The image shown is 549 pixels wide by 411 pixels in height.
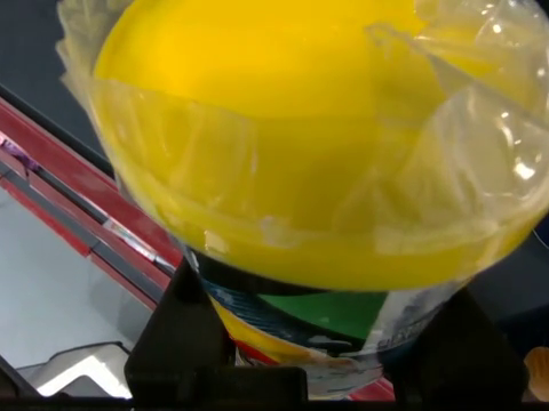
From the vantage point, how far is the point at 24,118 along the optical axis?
340mm

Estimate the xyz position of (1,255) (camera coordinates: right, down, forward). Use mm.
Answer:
(-855, 156, 1180)

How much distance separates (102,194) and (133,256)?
17.12 inches

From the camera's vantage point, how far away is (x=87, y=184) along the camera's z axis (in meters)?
0.33

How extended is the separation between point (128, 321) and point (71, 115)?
884mm

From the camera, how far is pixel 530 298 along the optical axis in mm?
268

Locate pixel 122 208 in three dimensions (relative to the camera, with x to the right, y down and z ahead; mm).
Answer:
(-125, 3, 311)

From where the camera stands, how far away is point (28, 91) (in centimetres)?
35.1

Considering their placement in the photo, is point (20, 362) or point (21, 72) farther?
point (20, 362)

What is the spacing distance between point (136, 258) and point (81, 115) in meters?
0.43

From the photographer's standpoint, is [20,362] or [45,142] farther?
[20,362]

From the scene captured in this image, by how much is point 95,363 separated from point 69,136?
73.2cm

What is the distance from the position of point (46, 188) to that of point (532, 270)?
32.96 inches

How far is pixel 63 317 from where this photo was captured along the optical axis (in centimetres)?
109.7

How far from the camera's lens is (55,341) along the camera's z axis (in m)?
1.07

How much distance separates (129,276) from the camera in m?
1.08

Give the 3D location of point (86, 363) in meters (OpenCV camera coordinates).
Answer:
(-0.432, 0.364, 0.866)

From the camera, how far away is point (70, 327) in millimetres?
1087

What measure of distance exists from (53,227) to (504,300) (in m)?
1.24

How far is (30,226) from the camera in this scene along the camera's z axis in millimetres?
1210
